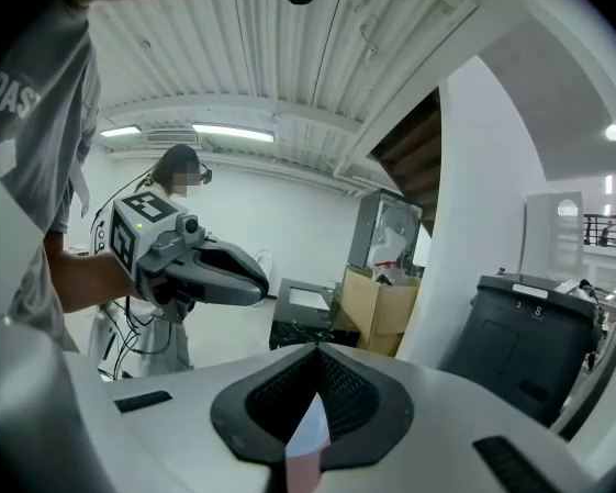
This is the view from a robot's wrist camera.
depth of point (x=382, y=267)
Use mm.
1193 mm
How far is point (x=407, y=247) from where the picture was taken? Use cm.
154.6 cm
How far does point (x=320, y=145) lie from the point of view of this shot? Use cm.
241.6 cm
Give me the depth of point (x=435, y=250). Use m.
0.696 m
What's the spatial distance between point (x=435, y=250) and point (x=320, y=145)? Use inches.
94.4 in
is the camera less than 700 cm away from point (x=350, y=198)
yes
